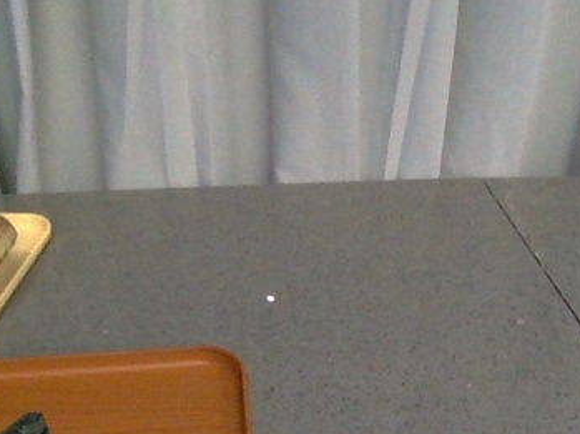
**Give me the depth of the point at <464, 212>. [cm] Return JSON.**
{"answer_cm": 67.5}

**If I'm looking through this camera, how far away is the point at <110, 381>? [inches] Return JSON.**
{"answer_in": 17.5}

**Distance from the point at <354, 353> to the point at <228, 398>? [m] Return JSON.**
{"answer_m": 0.101}

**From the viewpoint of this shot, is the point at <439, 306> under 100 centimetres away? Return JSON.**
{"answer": true}

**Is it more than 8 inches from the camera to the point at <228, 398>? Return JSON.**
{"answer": true}

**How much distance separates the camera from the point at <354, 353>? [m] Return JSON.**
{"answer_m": 0.477}

